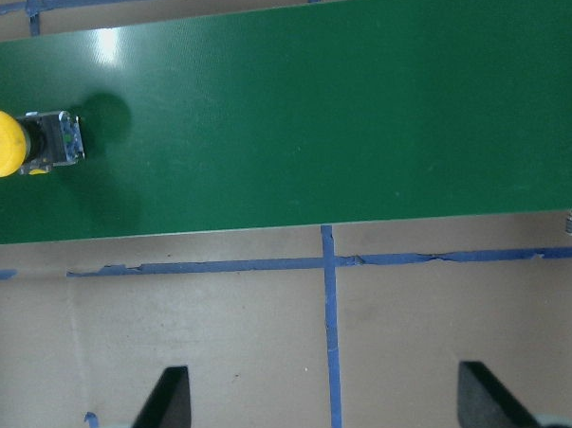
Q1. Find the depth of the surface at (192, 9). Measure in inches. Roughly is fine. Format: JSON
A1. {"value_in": 14}

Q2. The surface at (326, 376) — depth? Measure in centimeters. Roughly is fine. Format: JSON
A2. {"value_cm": 42}

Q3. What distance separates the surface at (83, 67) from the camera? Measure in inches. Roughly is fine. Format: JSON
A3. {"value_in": 12}

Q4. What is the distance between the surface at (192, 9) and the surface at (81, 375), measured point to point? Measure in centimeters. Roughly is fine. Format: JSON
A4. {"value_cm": 36}

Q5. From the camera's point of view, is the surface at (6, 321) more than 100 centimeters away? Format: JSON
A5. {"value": false}

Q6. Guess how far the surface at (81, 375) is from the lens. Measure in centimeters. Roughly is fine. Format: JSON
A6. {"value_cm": 44}

